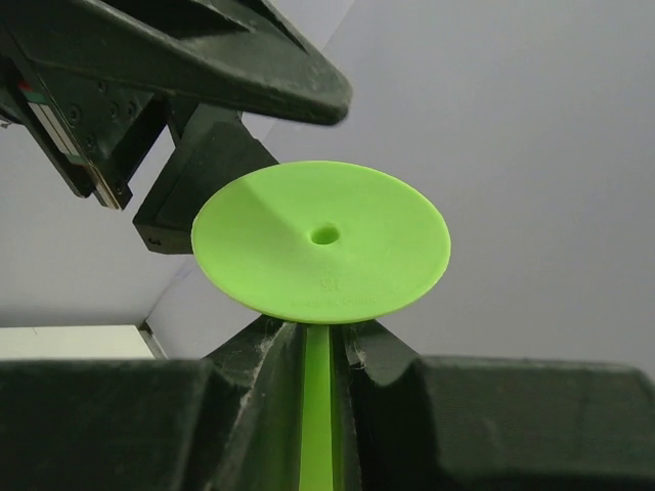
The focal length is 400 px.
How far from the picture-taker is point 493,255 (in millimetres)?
593

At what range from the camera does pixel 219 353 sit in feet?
0.27

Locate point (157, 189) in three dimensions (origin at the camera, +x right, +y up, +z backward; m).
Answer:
(-0.066, 0.021, -0.157)

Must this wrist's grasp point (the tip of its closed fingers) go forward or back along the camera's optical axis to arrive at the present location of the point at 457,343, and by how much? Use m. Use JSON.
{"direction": "forward", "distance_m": 0.451}

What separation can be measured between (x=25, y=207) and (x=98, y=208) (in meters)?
0.11

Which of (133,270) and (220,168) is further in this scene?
(133,270)

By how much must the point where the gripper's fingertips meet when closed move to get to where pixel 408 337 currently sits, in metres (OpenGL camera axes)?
(0.136, -0.132, -0.490)

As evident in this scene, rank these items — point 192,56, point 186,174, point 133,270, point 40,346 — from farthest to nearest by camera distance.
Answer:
point 133,270 → point 40,346 → point 186,174 → point 192,56

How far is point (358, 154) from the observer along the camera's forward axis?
2.408 ft

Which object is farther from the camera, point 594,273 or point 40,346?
point 40,346

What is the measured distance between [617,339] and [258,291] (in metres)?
0.57

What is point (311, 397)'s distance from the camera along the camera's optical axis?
0.10 m

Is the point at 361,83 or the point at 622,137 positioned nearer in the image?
the point at 622,137

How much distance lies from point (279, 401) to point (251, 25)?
0.09 meters

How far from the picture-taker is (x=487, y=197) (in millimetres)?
608

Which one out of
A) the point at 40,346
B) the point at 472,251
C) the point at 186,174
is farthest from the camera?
the point at 40,346

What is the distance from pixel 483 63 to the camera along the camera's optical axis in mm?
639

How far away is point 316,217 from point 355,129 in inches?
25.92

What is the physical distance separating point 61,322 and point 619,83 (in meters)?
1.05

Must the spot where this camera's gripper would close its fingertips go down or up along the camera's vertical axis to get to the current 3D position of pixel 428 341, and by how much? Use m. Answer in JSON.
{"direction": "down", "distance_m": 0.135}

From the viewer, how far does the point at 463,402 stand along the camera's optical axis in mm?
31

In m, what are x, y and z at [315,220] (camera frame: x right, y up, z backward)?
(-0.003, 0.007, -0.120)

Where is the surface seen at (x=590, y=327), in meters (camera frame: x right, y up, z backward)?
(0.348, -0.112, -0.521)

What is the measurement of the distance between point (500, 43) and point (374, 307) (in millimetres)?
683

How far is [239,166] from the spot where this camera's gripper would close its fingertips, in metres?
0.06

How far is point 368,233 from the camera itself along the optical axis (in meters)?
0.12

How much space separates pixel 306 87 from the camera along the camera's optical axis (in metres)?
0.09
